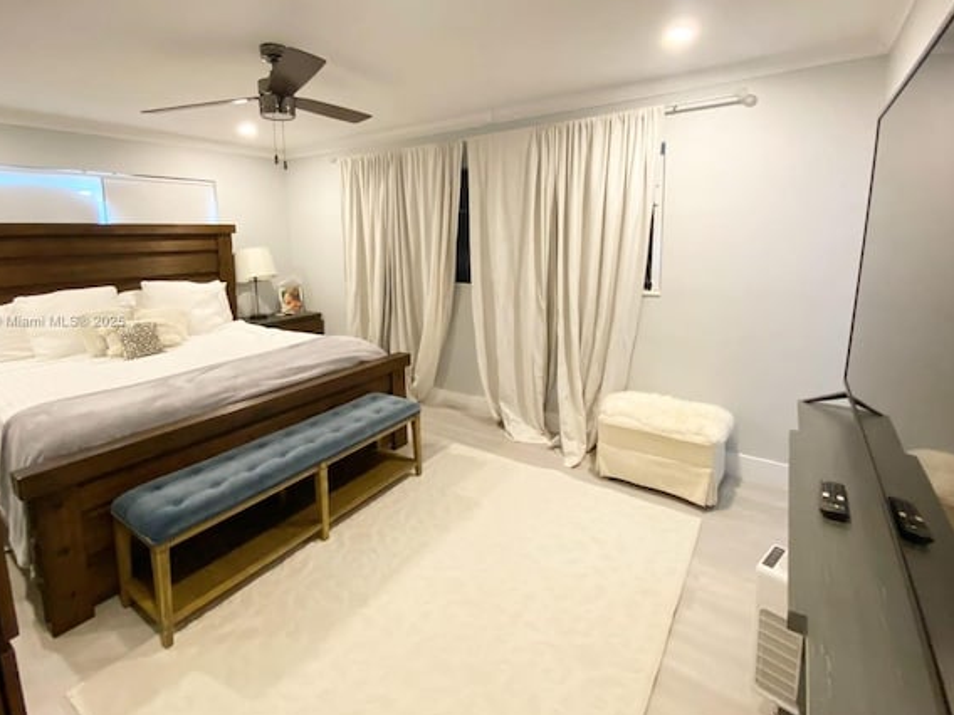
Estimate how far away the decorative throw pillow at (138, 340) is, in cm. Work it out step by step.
Endpoints: (119, 342), (159, 334)
Physical size ≈ 26.1 cm
Size in the image = sqrt((159 - 119)^2 + (342 - 334)^2) = 41 px
Focal length ≈ 490 px
Depth = focal length * physical size / size in the image = 490 * 26.1 / 41 = 311.9 cm
